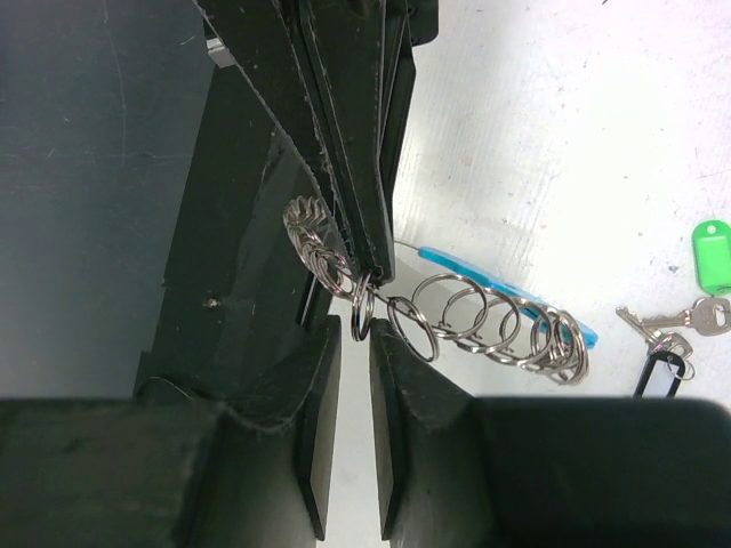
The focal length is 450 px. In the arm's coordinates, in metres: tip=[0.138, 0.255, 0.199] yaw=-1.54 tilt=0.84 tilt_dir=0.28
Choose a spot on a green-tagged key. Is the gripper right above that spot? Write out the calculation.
Green-tagged key: at (712, 234)
Going straight down, the gripper lands at: (425, 283)
Gap right in the image ≈ 0.185 m
Gap up in the image ≈ 0.036 m
Image right, in the arm's axes = (cos(yaw), sin(yaw)) = (cos(-1.54), sin(-1.54)) = (0.031, -1.000)
Image up, in the arm's axes = (-sin(yaw), cos(yaw)) = (1.000, 0.031)
Move = gap right × image right + gap up × image up = 0.185 × (0.031, -1.000) + 0.036 × (1.000, 0.031) = (0.042, -0.184) m
New position = tip + move = (0.138, 0.255) + (0.042, -0.184) = (0.180, 0.071) m
Length of the move = √(0.042² + (-0.184)²) = 0.189 m
Lined up (within 0.02 m)? 0.189 ≥ 0.02, so no
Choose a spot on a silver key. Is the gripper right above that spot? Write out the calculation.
Silver key: at (709, 316)
Going straight down, the gripper lands at: (425, 283)
Gap right in the image ≈ 0.187 m
Gap up in the image ≈ -0.018 m
Image right, in the arm's axes = (cos(yaw), sin(yaw)) = (cos(-1.54), sin(-1.54)) = (0.031, -1.000)
Image up, in the arm's axes = (-sin(yaw), cos(yaw)) = (1.000, 0.031)
Move = gap right × image right + gap up × image up = 0.187 × (0.031, -1.000) + (-0.018) × (1.000, 0.031) = (-0.012, -0.188) m
New position = tip + move = (0.138, 0.255) + (-0.012, -0.188) = (0.126, 0.067) m
Length of the move = √((-0.012)² + (-0.188)²) = 0.188 m
Lined up (within 0.02 m)? 0.188 ≥ 0.02, so no
